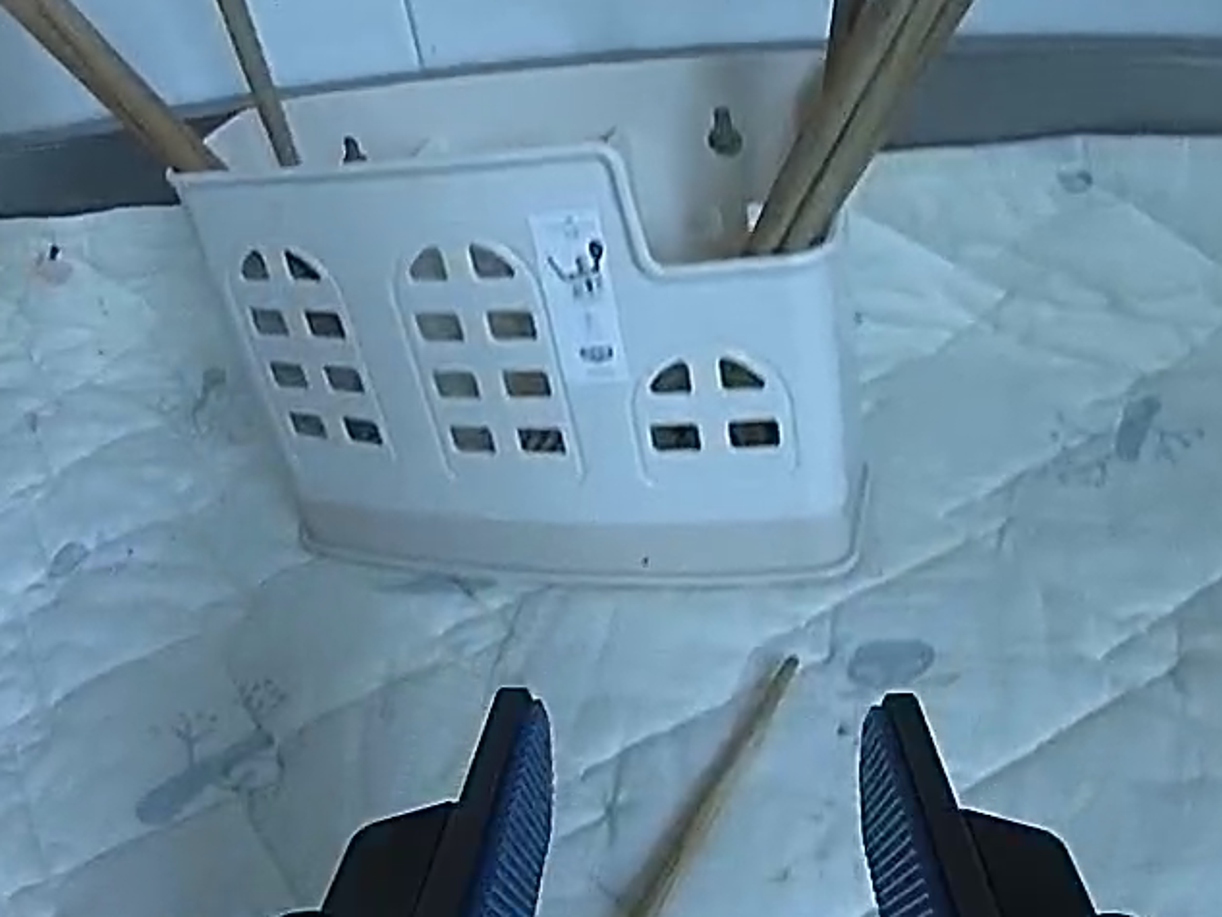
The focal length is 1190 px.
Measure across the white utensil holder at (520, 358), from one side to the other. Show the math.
Physical span: about 15.7 cm
Opposite edges: (492, 74), (540, 576)
Apparent span = sqrt((540 - 492)^2 + (576 - 74)^2) = 504 px
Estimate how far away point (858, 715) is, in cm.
30.7
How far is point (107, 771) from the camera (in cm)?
32.1
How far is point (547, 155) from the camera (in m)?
0.287
